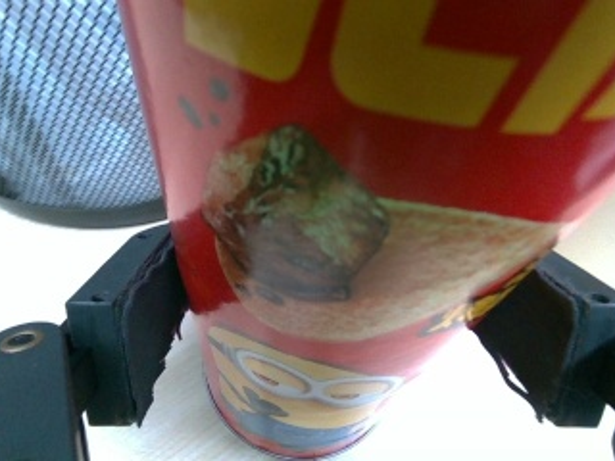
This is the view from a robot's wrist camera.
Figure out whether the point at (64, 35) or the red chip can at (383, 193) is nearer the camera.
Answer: red chip can at (383, 193)
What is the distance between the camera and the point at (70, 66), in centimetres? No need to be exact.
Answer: 13
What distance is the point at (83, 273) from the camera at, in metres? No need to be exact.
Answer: 0.18
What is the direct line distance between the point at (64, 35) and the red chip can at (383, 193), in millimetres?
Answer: 130
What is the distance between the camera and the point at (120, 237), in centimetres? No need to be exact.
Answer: 20
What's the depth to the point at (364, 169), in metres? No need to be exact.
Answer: 0.04
